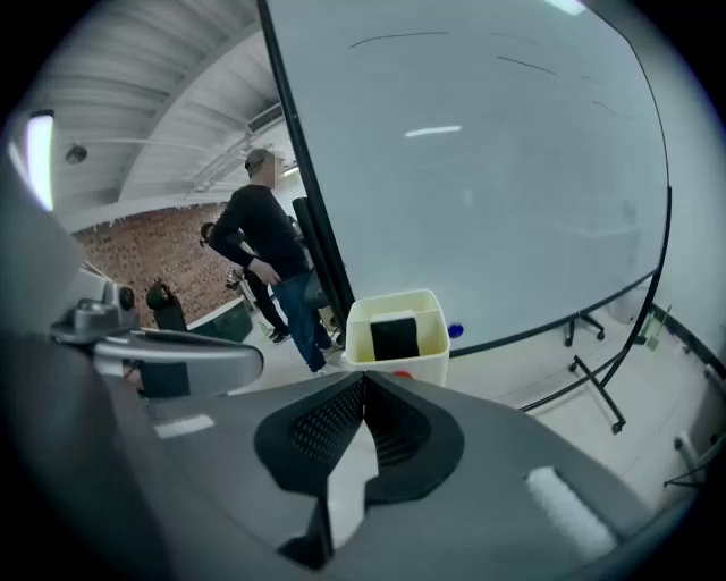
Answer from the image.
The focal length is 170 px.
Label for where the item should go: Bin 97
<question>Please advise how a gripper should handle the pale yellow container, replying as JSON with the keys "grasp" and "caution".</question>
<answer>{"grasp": "Pinch one of the upper side walls from above, with a jaw on each side of the wall.", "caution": "Keep it upright and move slowly so that nothing inside tips out."}</answer>
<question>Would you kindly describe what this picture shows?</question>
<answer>A fisheye view from a gripper shows a pale yellow container in front of a large wheeled whiteboard, with people standing to the left in a room with a brick wall.</answer>
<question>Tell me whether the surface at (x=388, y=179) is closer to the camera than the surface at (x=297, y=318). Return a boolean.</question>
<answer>true</answer>
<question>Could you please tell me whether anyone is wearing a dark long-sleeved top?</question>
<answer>Yes, a person standing on the left is wearing one.</answer>
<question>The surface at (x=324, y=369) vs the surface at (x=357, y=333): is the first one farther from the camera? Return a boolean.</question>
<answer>true</answer>
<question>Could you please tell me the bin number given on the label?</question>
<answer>Bin 97</answer>
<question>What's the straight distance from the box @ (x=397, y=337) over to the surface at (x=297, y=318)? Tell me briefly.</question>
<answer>Estimated: 98.9 centimeters.</answer>
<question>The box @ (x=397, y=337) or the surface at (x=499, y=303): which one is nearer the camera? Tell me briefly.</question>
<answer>The box @ (x=397, y=337), I think.</answer>
